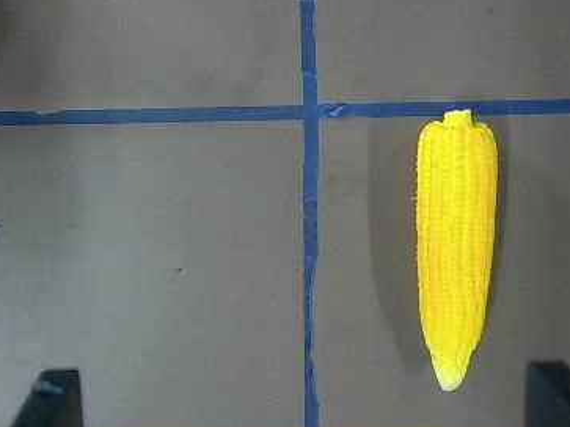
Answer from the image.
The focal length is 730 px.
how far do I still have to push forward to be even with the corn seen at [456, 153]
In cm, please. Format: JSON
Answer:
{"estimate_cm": 30.2}
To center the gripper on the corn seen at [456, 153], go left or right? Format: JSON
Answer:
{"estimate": "right"}
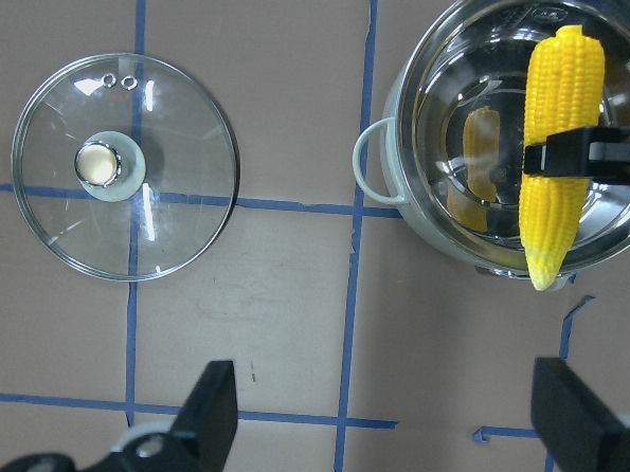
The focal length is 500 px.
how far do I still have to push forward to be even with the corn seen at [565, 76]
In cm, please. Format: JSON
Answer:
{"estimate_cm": 19.9}
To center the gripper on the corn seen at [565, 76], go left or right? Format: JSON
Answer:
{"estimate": "right"}
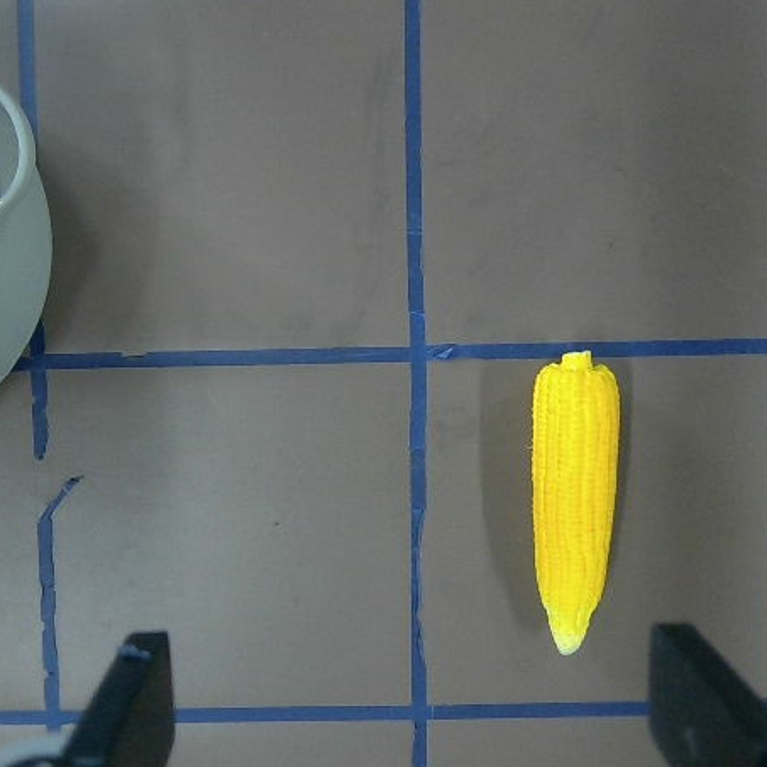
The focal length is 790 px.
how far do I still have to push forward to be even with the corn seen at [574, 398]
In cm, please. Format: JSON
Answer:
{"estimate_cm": 30.2}
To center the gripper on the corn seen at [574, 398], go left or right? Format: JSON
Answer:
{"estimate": "right"}
